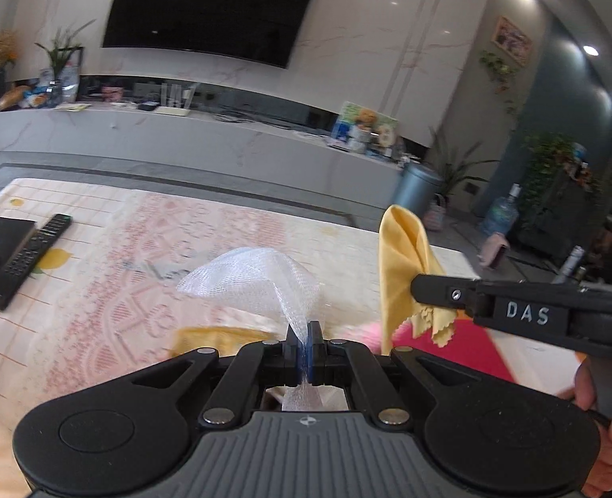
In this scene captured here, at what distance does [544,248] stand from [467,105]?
1.712m

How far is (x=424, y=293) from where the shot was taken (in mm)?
193

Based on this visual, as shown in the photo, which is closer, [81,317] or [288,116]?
[81,317]

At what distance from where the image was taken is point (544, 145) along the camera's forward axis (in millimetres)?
1855

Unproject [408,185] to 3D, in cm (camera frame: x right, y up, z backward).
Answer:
(60.5, 38.0, -168.3)

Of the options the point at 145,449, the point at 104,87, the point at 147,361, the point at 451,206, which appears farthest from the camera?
the point at 451,206

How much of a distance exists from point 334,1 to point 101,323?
188.8 cm

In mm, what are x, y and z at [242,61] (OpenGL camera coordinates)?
(-368, 1093, -1474)

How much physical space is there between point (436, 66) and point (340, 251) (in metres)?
1.799

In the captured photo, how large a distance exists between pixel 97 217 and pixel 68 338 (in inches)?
9.85

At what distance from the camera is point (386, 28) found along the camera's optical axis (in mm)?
1426

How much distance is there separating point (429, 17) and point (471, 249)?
1.636 meters

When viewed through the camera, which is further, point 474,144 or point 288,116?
point 474,144

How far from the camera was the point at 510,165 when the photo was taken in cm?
207.8

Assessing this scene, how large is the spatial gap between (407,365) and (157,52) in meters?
1.955

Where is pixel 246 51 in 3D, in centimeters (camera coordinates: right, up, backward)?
(-32.6, 108.6, -137.0)

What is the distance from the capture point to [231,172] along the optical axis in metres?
1.637

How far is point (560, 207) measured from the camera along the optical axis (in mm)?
2047

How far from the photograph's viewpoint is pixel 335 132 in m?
1.813

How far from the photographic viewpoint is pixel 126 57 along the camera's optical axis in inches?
50.98

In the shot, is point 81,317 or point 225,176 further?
point 225,176

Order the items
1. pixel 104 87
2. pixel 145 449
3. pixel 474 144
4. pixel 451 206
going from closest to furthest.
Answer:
pixel 145 449, pixel 104 87, pixel 474 144, pixel 451 206

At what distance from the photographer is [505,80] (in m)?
1.652
